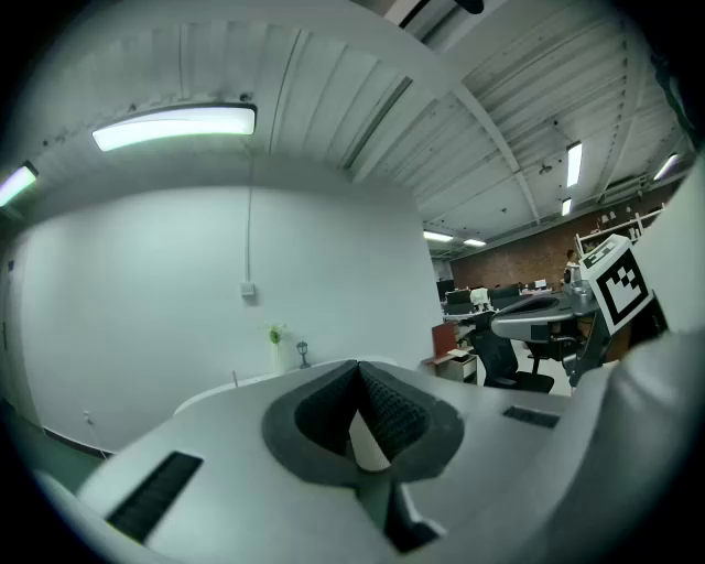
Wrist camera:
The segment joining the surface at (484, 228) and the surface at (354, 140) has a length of 15 ft.
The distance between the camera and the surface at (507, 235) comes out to 13 ft.
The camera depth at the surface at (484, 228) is 13 ft.
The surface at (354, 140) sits 4 ft from the camera.
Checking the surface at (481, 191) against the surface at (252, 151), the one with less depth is the surface at (252, 151).
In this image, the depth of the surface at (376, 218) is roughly 6 ft.
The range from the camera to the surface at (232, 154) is 4 ft.
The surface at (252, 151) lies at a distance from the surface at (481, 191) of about 11 ft.
